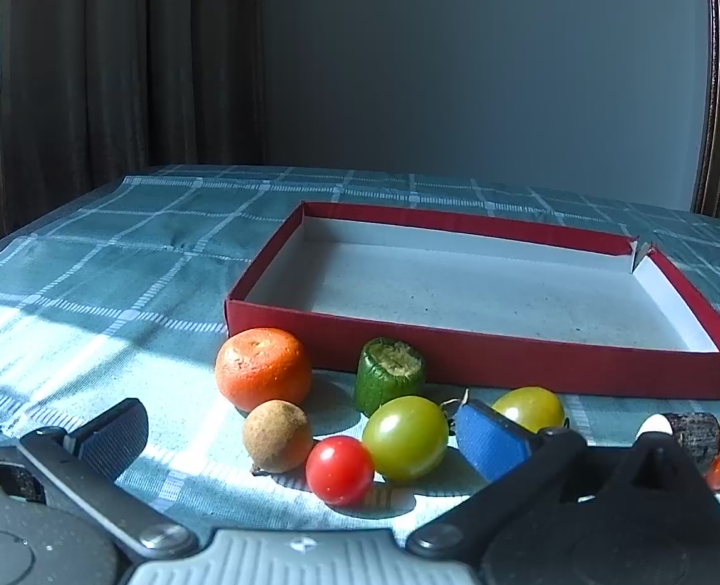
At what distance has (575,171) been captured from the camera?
44.02 inches

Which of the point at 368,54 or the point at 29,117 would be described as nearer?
the point at 29,117

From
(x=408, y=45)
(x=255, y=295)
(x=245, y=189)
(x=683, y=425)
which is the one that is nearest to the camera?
(x=683, y=425)

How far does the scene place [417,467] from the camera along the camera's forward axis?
0.171m

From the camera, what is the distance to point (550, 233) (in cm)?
38.6

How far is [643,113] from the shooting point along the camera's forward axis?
97.1 cm

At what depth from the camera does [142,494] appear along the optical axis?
0.155m

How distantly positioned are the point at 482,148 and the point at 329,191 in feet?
2.575

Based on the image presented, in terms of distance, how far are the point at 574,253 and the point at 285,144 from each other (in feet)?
3.667

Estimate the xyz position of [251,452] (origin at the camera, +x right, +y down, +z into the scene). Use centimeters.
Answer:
(-4.1, 6.3, 17.2)

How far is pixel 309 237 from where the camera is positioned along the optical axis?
15.67 inches

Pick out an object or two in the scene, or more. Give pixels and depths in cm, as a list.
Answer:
- green cucumber stub [389,373]: 20.7 cm
- brown longan [277,434]: 17.1 cm
- orange mandarin [262,368]: 19.9 cm
- shallow red box [491,358]: 22.7 cm
- red cherry tomato [339,468]: 15.8 cm

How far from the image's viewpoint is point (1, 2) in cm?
48.2

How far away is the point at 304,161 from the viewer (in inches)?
53.06

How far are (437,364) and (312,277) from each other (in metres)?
0.136

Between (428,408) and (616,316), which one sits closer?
(428,408)

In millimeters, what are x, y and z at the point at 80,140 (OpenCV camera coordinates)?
(-533, -297, 754)

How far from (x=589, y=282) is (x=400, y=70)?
99.1 cm
